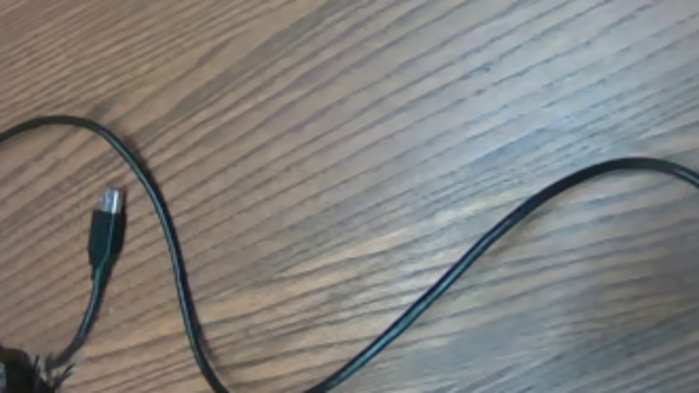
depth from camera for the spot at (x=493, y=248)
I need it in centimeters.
30.7 centimeters
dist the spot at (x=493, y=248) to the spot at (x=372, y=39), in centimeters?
11.4 centimeters
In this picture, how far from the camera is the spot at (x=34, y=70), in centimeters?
39.1 centimeters
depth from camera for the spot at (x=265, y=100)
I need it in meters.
0.343 meters
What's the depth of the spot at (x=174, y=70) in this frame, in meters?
0.361 meters
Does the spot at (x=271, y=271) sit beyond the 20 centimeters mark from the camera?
yes
